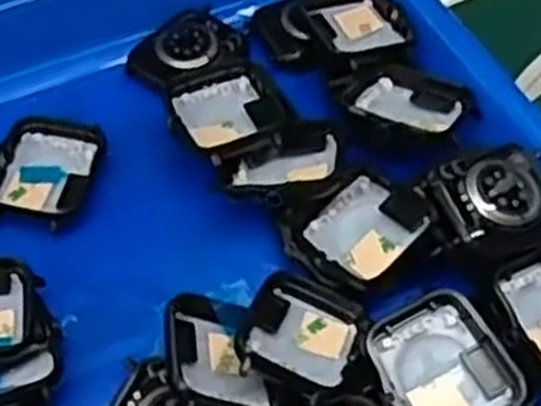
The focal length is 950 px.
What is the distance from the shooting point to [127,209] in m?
0.339

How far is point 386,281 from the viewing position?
0.307 m

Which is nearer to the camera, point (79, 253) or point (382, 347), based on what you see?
point (382, 347)

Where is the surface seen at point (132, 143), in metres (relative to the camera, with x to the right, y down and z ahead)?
(-0.052, -0.022, 0.356)

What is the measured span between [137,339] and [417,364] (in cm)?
8.9

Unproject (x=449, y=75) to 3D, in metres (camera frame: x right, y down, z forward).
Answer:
(0.066, -0.047, 0.363)

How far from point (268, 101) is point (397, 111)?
0.049m

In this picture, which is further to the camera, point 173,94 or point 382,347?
point 173,94

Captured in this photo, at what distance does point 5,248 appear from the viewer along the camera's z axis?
0.321 m

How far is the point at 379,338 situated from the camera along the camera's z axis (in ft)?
0.972

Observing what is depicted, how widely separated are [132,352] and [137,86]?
0.384 feet

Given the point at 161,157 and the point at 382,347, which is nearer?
the point at 382,347

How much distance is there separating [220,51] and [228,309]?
11.7 cm

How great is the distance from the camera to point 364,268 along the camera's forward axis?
315 mm

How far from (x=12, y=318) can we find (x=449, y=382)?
138 mm

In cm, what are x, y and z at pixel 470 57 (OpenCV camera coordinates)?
(7.4, -5.4, 36.4)

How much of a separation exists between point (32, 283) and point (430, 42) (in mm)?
175

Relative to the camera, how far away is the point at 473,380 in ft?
0.966

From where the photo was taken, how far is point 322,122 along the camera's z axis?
14.01 inches

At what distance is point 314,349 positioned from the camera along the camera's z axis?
0.997ft

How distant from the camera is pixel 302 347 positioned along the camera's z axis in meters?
0.304
